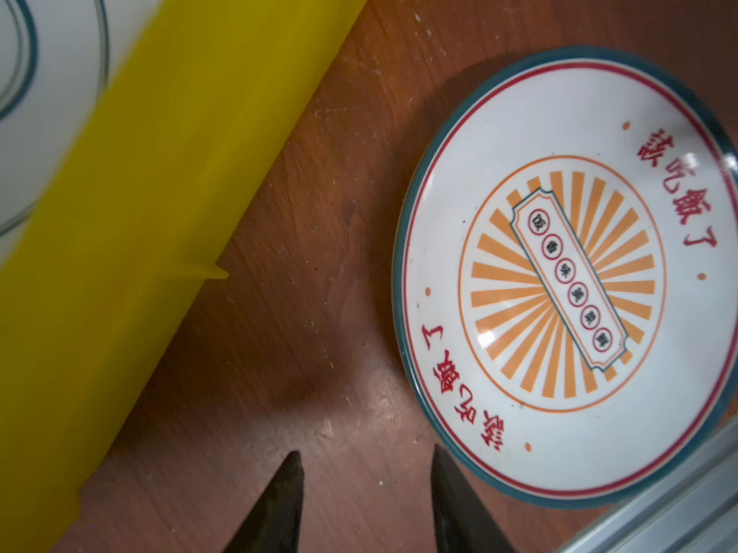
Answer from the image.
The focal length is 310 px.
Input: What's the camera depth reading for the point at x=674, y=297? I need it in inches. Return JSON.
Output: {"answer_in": 6.8}
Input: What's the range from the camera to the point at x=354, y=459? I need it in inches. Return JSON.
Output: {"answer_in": 5.9}
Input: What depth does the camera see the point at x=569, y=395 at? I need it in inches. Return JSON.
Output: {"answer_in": 6.4}
